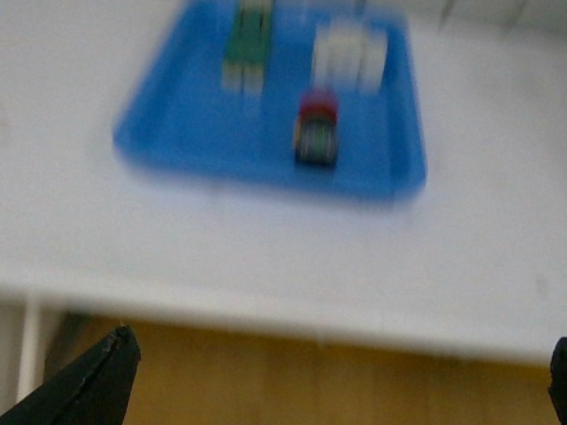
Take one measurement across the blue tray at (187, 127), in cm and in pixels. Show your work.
True span ≈ 26.0 cm
Edges: (152, 67), (417, 108)
Span in the image = sqrt((417 - 152)^2 + (108 - 67)^2) = 268 px
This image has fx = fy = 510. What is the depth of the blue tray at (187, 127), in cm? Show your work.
Distance from the camera = focal length * true span / span in the image = 510 * 26.0 / 268 = 49.5 cm
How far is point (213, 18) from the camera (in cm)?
61.0
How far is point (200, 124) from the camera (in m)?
0.49
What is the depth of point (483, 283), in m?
0.40
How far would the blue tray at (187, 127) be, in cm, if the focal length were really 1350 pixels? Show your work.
Distance from the camera = focal length * true span / span in the image = 1350 * 26.0 / 268 = 131.0 cm
